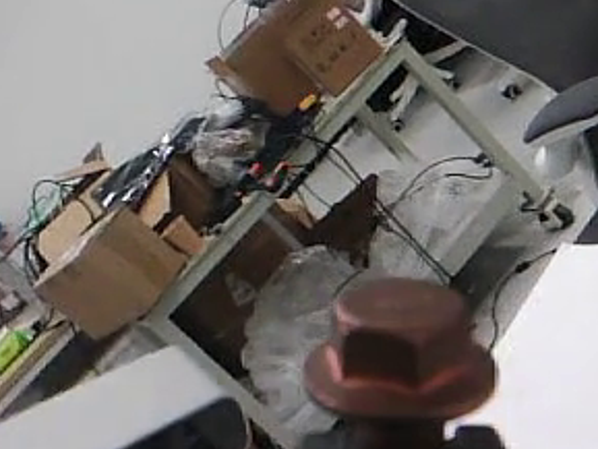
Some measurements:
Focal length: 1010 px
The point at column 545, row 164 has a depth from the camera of 160.6 centimeters.
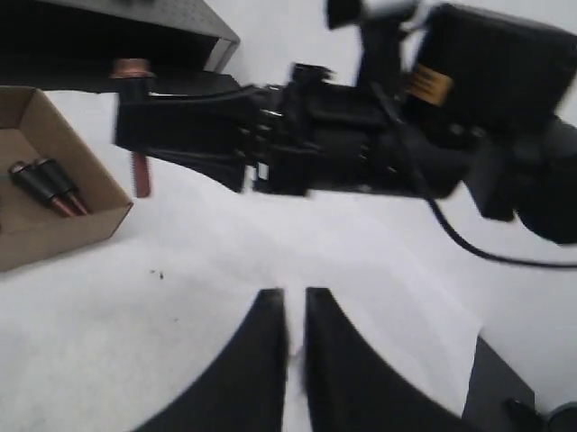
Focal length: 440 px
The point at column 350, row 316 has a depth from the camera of 51.6 centimeters.
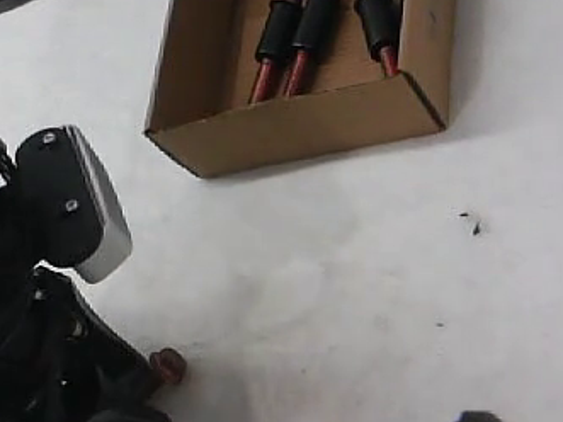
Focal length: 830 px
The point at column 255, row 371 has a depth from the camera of 40.4 centimeters.
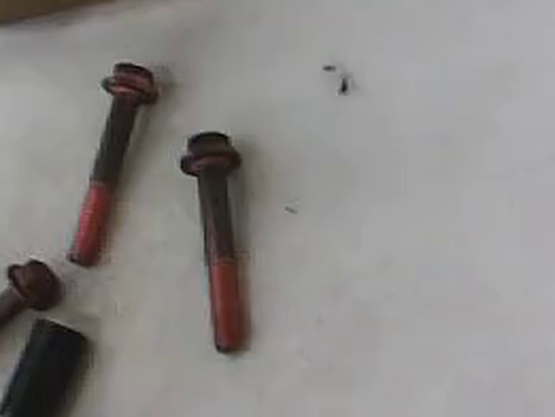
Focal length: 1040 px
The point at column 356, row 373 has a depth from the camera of 31.1 centimeters.
